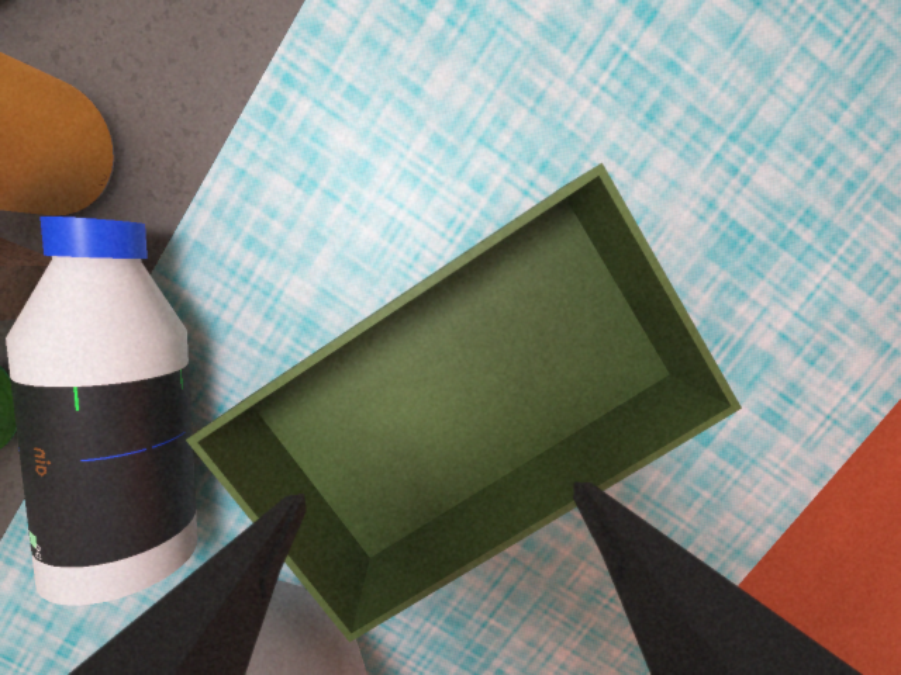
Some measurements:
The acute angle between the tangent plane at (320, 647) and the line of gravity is 11 degrees.
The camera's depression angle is 80 degrees.
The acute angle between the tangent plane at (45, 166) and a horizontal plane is 90 degrees.
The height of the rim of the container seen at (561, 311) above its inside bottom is 4.4 centimetres.
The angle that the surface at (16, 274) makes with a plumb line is 0 degrees.
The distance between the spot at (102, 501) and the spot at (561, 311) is 18.7 centimetres.
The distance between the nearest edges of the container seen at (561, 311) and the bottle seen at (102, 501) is 1.3 centimetres.
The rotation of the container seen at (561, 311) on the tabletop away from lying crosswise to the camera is 33 degrees.
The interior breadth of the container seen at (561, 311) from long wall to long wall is 9.3 centimetres.
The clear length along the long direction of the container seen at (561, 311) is 16.3 centimetres.
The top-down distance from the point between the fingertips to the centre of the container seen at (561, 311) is 0.8 centimetres.
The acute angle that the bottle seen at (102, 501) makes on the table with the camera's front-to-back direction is 7 degrees.
